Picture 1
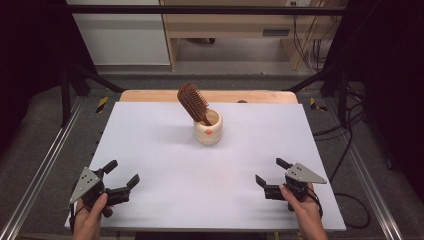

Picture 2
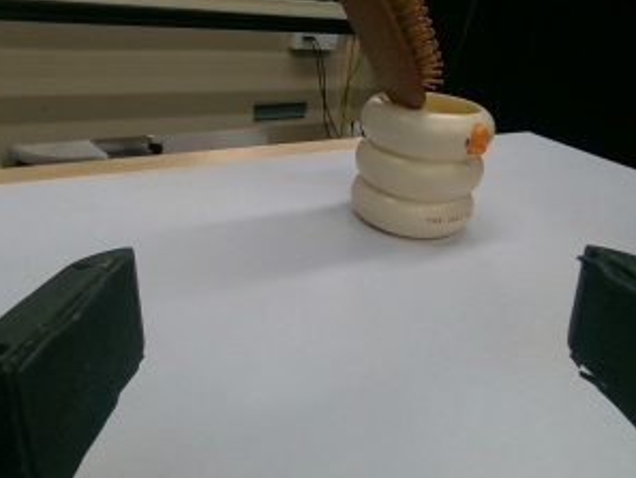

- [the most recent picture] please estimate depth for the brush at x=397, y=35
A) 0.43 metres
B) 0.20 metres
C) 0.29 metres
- C
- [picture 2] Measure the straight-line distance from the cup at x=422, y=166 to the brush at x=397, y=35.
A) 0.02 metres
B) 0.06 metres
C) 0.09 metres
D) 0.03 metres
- C
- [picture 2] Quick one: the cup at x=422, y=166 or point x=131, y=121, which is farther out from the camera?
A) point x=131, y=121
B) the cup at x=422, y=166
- A
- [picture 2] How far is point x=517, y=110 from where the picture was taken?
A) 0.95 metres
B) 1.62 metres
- B
